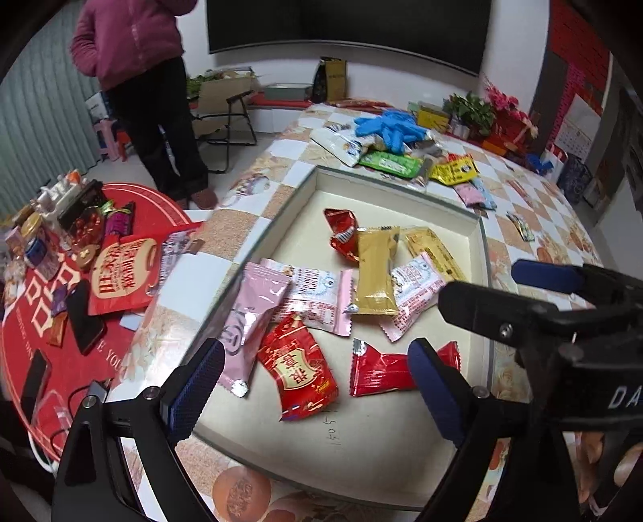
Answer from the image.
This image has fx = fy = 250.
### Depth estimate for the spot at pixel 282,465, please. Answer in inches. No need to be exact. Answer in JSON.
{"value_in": 5}

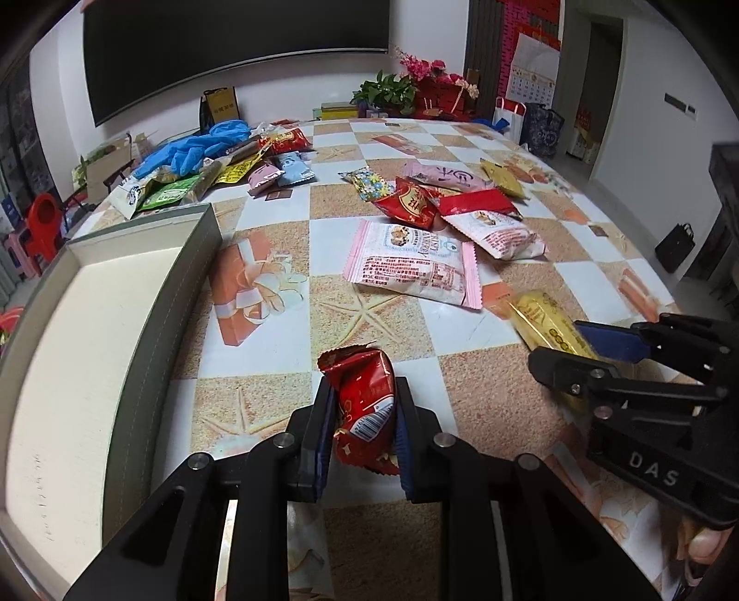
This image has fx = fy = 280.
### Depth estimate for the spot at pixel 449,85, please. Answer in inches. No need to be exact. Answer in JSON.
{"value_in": 40}

